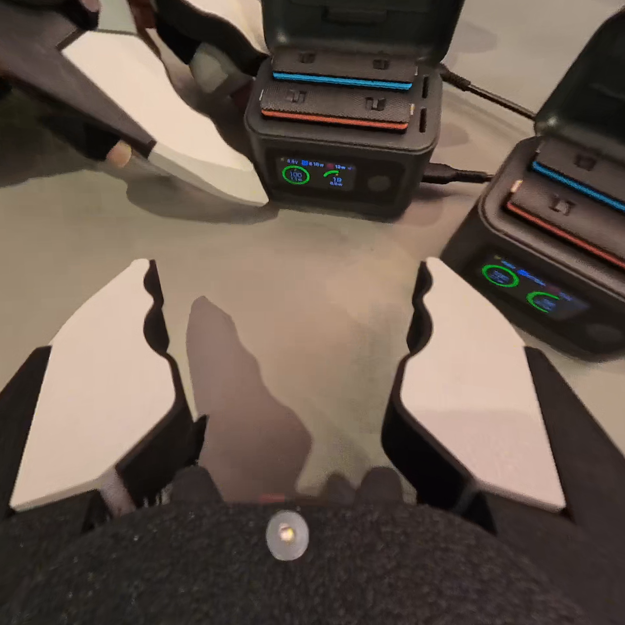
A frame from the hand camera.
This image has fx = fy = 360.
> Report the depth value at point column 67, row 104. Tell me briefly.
Relative to the camera, point column 67, row 104 sits at a depth of 0.113 m.
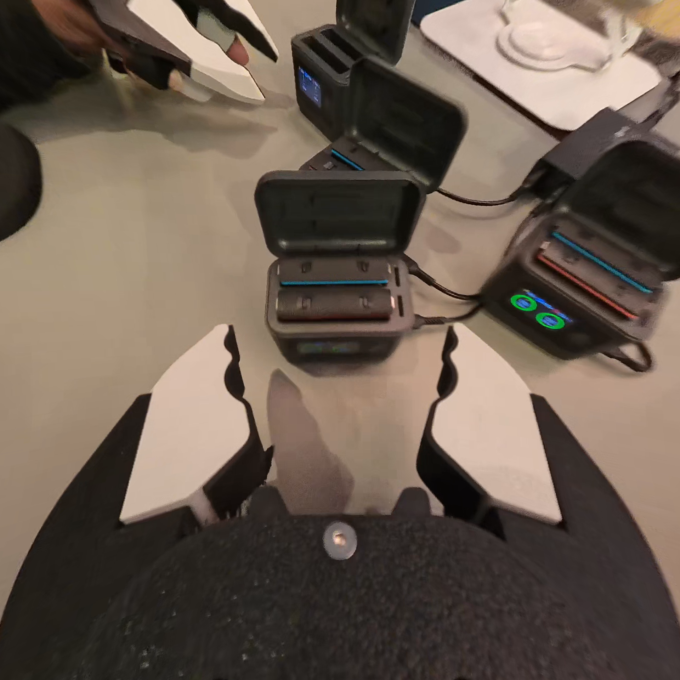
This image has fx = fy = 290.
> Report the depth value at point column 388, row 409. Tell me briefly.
Relative to the camera, point column 388, row 409 sits at a depth of 0.177 m.
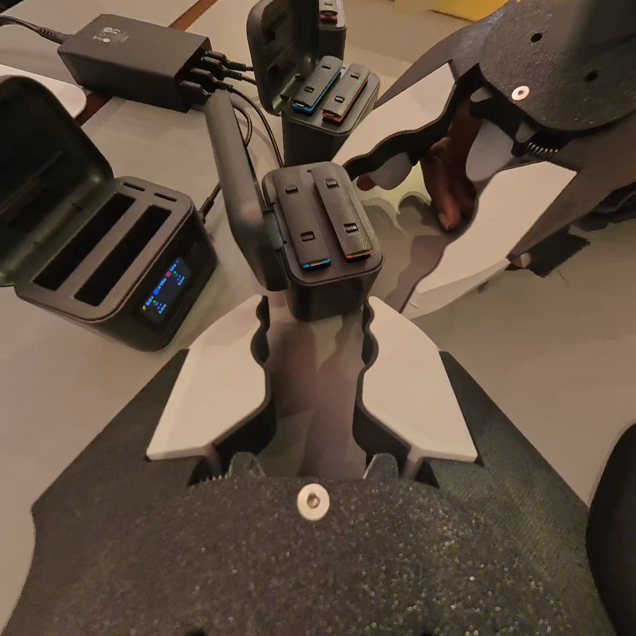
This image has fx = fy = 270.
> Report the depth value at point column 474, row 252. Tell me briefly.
Relative to the camera, point column 474, row 252 sits at a depth of 0.125 m.
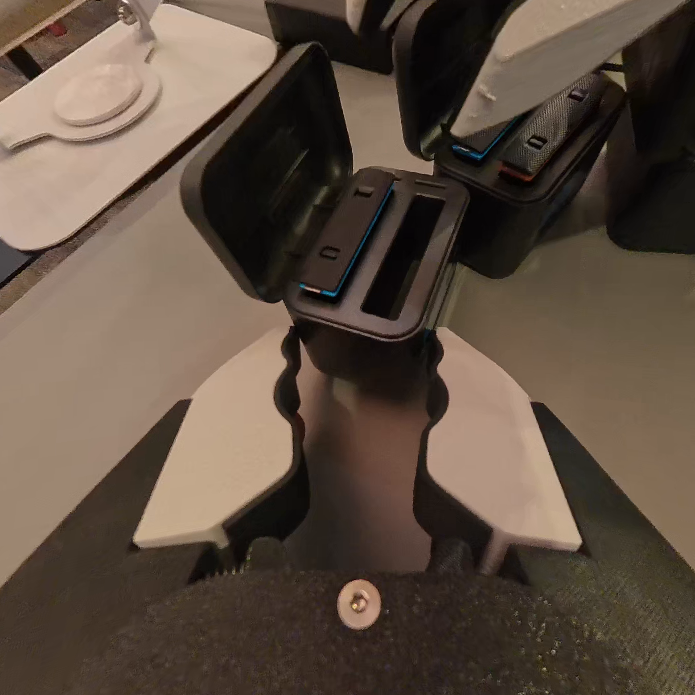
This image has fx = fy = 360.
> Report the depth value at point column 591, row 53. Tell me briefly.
Relative to the camera, point column 591, row 53 sits at a depth of 0.069 m.
